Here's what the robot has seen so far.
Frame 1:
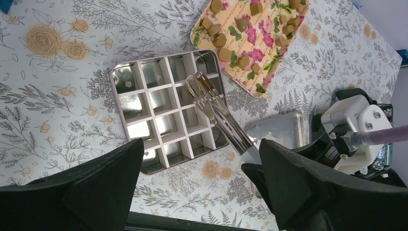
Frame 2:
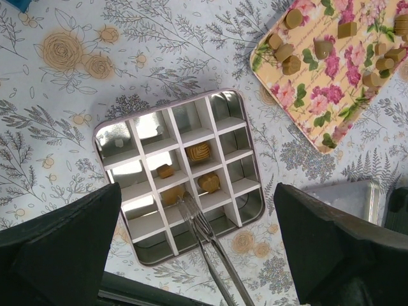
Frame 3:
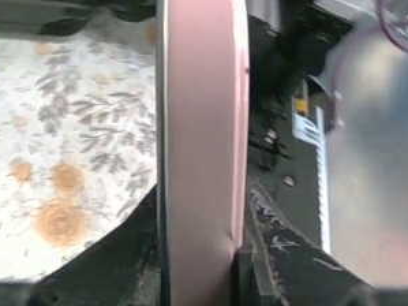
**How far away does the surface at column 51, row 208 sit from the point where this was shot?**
19.0 inches

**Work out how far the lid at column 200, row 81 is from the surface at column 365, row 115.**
27.9 inches

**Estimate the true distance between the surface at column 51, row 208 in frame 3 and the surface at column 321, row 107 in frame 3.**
14.6 inches

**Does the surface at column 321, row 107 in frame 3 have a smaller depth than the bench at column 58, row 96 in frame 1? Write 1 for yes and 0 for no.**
0

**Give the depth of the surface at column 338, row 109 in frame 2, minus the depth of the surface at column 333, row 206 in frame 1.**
15.3 inches

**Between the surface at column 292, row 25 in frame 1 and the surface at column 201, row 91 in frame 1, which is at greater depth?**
The surface at column 292, row 25 in frame 1

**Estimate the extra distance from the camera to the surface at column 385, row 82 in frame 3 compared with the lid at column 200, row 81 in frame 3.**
29.3 inches

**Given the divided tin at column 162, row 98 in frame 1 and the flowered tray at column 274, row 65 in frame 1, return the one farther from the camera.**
The flowered tray

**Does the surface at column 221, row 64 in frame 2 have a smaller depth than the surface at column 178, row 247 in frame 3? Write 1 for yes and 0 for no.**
0

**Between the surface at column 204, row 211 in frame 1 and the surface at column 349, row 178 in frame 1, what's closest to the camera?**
The surface at column 349, row 178 in frame 1

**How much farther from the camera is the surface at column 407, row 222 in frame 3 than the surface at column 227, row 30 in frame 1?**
10.5 inches

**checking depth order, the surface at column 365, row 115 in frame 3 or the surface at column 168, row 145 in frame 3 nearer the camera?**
The surface at column 168, row 145 in frame 3

